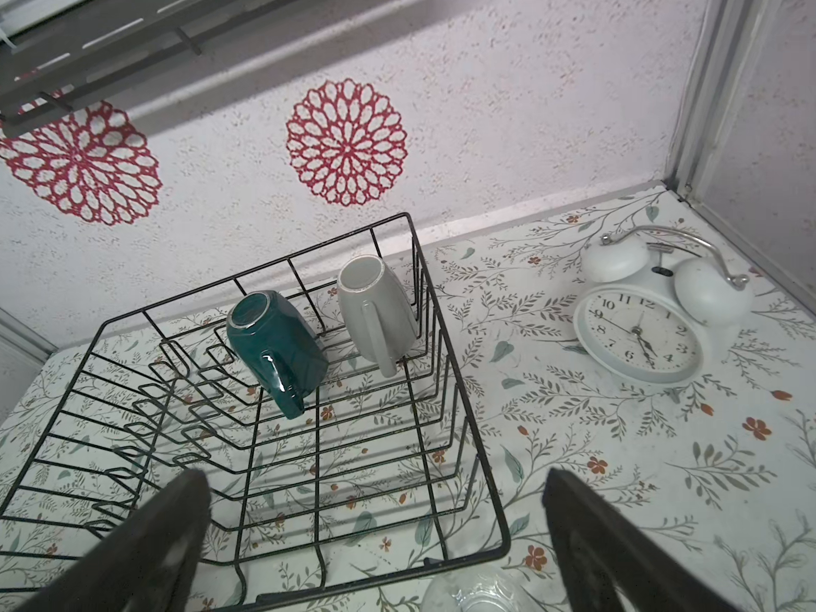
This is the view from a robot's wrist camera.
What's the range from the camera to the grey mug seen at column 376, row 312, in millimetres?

about 360 millimetres

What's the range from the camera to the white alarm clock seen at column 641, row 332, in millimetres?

about 306 millimetres

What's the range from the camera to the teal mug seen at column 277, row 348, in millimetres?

about 376 millimetres

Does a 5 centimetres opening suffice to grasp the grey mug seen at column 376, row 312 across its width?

no

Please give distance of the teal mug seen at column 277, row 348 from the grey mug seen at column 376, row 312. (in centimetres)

about 11.4 centimetres

